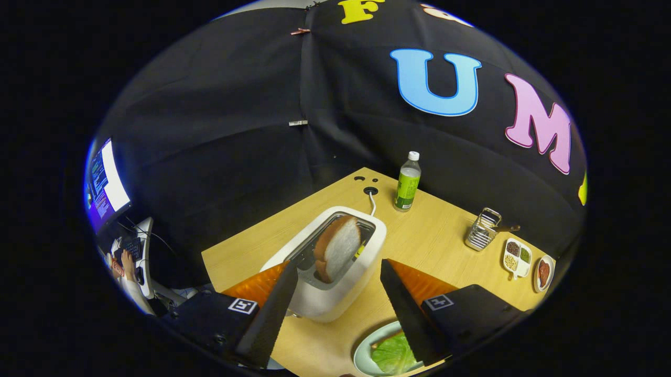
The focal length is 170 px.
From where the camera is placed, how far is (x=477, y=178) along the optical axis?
18.31 inches

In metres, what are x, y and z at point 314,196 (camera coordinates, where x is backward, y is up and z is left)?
(-0.627, -0.005, 0.096)

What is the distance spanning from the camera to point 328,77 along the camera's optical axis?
64.5 centimetres

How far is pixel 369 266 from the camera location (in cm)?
21.3

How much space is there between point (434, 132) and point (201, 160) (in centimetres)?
90.9

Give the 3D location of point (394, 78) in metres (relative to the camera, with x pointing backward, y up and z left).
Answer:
(-0.472, 0.498, -0.201)

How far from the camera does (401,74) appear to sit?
437 millimetres

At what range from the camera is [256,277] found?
0.102 meters

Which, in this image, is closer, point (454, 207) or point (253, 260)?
point (253, 260)

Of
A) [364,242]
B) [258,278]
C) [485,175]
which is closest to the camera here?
[258,278]

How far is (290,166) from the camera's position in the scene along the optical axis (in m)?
0.887

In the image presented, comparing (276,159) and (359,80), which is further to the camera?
(276,159)

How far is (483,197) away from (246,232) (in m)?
0.823

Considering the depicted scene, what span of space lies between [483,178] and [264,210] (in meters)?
1.010

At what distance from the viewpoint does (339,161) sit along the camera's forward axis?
3.039ft

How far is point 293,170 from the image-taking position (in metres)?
0.914

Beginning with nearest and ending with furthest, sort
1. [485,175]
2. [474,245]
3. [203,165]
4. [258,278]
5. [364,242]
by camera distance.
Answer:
1. [258,278]
2. [364,242]
3. [474,245]
4. [485,175]
5. [203,165]

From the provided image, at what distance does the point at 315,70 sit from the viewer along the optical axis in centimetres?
64.0

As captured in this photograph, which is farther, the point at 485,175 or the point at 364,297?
the point at 485,175

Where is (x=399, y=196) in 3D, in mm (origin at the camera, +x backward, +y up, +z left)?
(-510, -4, -182)

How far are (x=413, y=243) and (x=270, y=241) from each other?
39.6cm

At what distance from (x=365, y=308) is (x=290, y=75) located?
3.453 ft

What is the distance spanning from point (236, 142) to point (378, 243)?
716 millimetres
